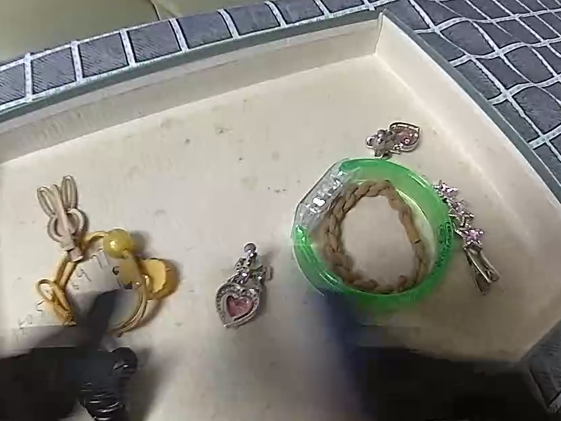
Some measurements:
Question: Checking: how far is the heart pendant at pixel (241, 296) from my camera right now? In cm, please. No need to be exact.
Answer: Its depth is about 16cm.

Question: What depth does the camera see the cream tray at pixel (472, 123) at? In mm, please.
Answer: Depth: 203mm.

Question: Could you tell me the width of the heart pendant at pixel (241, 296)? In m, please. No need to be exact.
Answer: It measures about 0.02m.

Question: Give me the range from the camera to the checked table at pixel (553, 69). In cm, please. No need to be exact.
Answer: 26cm from the camera.

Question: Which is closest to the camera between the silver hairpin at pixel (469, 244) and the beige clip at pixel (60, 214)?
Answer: The silver hairpin is in front.

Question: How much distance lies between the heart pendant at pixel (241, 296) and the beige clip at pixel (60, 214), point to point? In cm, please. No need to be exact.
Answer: The distance is about 10cm.

